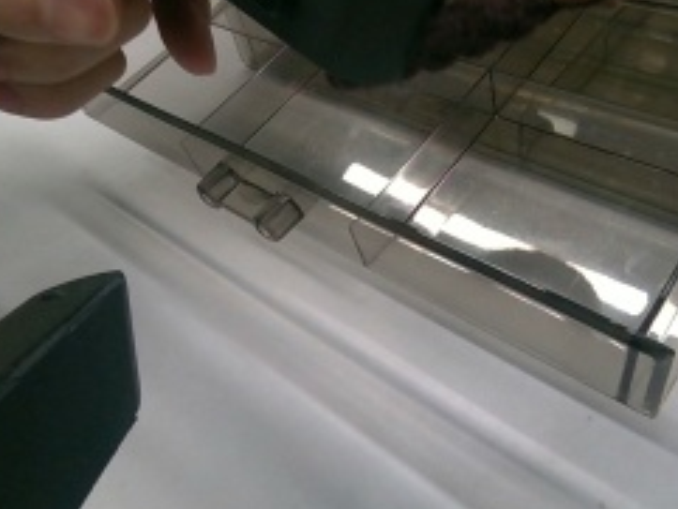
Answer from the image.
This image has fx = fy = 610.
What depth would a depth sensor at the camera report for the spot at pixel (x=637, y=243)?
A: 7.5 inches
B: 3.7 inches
A

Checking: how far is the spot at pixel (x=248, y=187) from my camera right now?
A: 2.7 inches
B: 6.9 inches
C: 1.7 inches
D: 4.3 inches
B

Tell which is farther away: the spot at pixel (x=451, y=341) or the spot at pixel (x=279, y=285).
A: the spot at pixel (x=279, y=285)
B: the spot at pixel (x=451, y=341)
A

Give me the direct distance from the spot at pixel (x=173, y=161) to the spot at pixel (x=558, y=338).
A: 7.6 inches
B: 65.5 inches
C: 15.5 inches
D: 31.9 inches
A

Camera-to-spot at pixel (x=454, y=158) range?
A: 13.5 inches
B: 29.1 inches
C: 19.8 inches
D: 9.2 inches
D

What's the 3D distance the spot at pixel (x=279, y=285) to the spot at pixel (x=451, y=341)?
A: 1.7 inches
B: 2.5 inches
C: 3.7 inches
B

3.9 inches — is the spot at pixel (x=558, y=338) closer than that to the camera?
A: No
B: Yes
A

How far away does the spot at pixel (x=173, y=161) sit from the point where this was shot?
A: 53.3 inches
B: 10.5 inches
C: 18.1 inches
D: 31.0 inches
B

